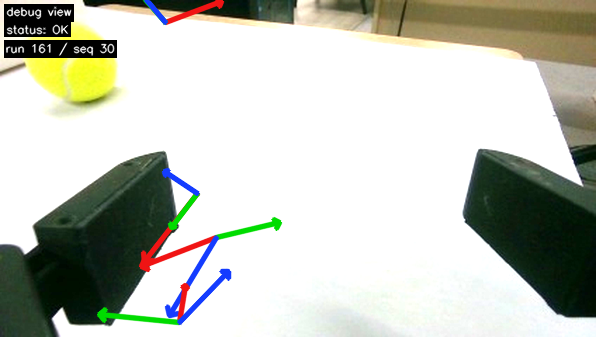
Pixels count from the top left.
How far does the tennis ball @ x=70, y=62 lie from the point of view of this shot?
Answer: About 0.247 m.
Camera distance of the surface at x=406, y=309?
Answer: About 0.133 m.
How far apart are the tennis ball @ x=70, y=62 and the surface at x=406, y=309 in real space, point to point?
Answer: About 0.298 m.
